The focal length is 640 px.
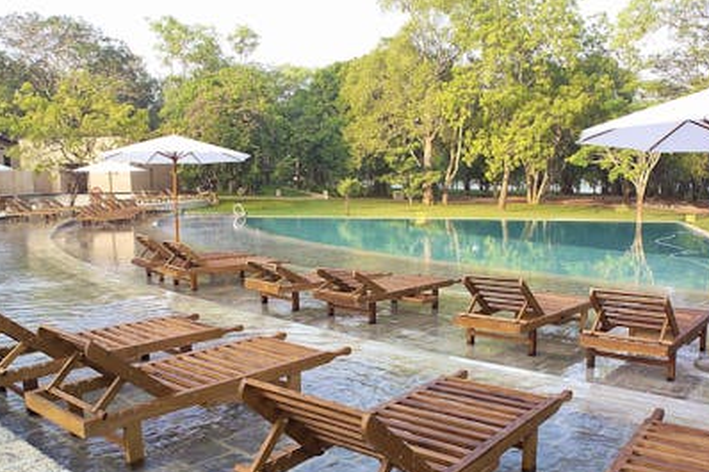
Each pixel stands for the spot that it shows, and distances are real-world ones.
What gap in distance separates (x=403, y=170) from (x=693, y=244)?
23.0 meters

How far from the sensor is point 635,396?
5.14 meters

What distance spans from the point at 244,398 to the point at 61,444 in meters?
2.11

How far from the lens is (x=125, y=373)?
13.2 feet

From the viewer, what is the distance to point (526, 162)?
115 ft

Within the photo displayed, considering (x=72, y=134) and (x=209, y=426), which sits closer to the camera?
(x=209, y=426)

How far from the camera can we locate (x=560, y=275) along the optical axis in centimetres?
1265

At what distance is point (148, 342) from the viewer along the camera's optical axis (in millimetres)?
5256

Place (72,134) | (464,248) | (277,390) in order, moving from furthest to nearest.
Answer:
(72,134) → (464,248) → (277,390)

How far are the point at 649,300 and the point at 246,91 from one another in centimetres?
3427

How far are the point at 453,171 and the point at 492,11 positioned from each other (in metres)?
8.91

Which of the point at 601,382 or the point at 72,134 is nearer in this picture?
the point at 601,382

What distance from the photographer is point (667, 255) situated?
55.4 feet

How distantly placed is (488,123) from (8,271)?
28028mm

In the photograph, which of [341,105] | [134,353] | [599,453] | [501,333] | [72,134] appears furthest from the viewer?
[341,105]

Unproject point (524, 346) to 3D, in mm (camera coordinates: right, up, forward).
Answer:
(1881, -1221, 6986)

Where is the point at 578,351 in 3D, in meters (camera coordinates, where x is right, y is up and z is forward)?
(2.39, -1.24, 6.74)

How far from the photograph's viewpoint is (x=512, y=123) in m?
33.5

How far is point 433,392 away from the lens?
4183 mm

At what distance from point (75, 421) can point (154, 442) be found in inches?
25.0

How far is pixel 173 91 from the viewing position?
141ft

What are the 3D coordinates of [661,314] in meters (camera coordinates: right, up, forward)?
(2.89, -0.74, 5.93)

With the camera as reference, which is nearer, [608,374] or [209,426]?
[209,426]
